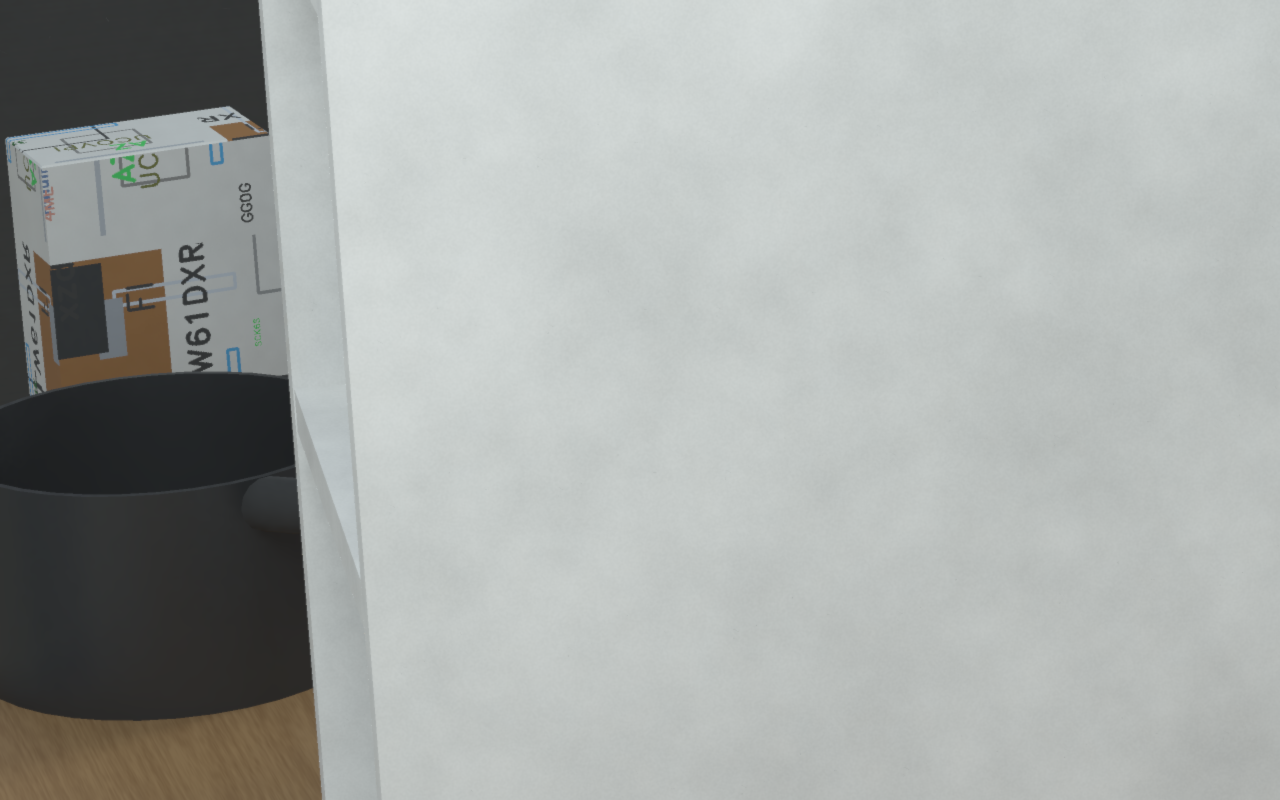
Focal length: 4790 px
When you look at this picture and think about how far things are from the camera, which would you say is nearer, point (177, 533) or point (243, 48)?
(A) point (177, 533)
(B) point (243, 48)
A
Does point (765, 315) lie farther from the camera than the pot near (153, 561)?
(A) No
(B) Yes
A
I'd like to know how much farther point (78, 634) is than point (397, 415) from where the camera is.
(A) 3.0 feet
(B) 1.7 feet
B
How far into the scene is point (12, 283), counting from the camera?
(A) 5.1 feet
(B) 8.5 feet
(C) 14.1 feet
B
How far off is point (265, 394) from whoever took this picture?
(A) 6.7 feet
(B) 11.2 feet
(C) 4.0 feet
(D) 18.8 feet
A
